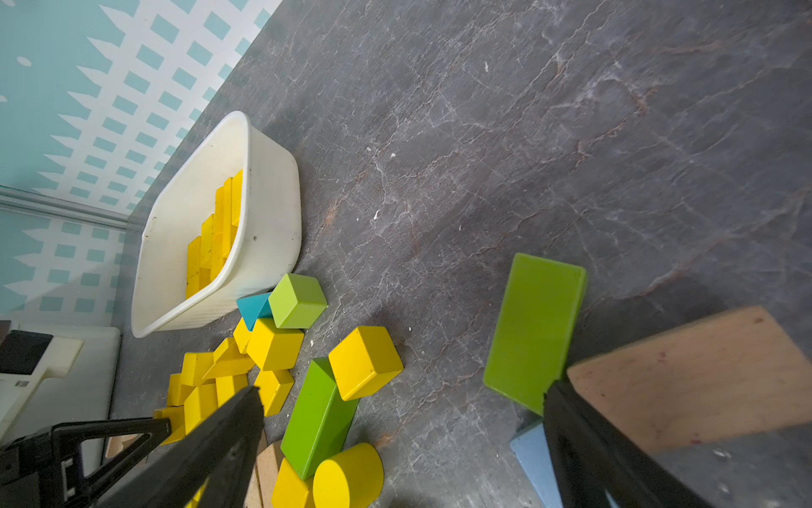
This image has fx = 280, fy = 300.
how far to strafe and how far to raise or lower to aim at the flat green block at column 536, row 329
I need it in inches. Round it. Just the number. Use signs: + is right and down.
[+2, +0]
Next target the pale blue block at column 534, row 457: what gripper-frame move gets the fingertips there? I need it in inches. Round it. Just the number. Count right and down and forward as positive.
[+2, +2, +0]
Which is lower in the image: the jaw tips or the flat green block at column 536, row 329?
the jaw tips
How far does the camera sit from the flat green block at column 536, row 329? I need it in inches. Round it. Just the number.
5
